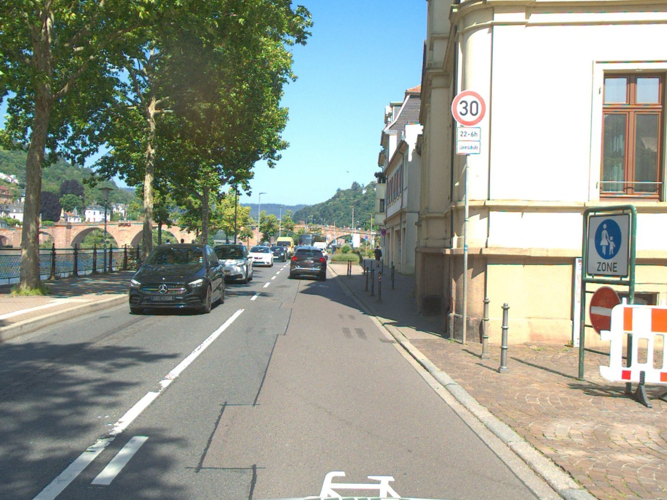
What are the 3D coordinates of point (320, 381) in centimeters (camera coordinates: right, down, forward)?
(-16, 150, 811)

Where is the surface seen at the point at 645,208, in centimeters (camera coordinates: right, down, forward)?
(529, -67, 1160)

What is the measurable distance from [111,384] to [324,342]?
4536 mm

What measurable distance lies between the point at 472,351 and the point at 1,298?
39.9ft

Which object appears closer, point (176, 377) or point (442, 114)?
point (176, 377)

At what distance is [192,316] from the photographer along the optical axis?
14.8 m

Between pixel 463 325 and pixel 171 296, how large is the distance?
6.70 m

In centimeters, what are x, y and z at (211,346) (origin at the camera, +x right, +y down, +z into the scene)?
(-189, 142, 1044)

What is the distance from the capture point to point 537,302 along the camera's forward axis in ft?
38.5

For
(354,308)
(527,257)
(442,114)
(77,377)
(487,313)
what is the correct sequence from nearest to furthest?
(77,377) < (487,313) < (527,257) < (442,114) < (354,308)

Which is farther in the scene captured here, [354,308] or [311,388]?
[354,308]

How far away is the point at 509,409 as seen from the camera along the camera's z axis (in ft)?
22.4

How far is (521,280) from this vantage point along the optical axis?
1171cm

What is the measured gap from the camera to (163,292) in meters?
15.0

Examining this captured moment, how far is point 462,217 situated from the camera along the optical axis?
40.3 ft

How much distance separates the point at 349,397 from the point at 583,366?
4442 mm

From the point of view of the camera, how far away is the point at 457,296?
12.3 meters

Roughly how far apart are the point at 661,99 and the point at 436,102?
5741 millimetres

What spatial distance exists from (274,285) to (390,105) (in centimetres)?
3918

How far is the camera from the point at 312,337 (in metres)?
12.1

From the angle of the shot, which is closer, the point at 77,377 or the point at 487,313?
the point at 77,377

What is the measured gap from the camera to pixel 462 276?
12220mm

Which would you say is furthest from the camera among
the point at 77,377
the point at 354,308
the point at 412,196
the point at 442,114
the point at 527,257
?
the point at 412,196
